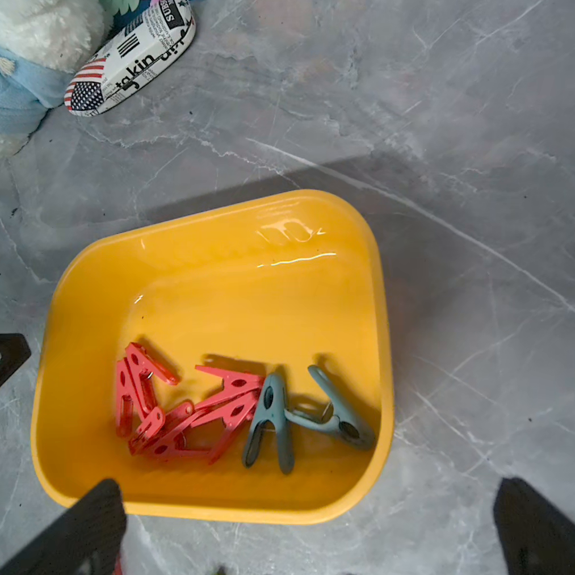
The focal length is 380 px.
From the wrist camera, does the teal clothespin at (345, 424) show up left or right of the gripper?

Right, judging by the image.

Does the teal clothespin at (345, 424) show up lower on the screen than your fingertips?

No.

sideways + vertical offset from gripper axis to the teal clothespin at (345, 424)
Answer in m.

Move the gripper 0.029 meters right and 0.093 meters down.

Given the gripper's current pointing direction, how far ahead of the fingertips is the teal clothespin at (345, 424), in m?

0.115 meters ahead.

